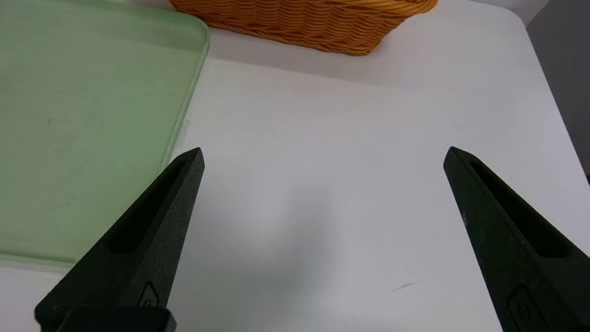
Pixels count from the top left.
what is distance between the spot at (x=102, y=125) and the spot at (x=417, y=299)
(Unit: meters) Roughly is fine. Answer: 0.29
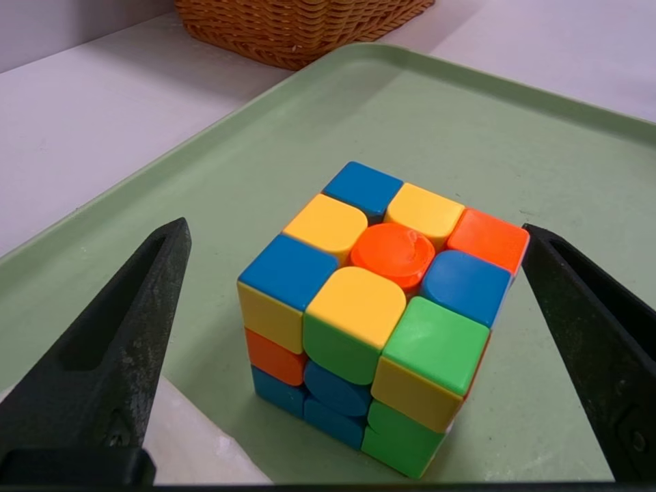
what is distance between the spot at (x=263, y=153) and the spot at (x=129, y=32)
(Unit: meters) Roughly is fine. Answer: 0.17
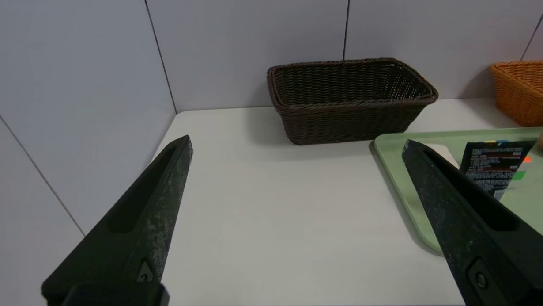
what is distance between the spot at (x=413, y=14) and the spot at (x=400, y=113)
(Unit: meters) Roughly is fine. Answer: 0.23
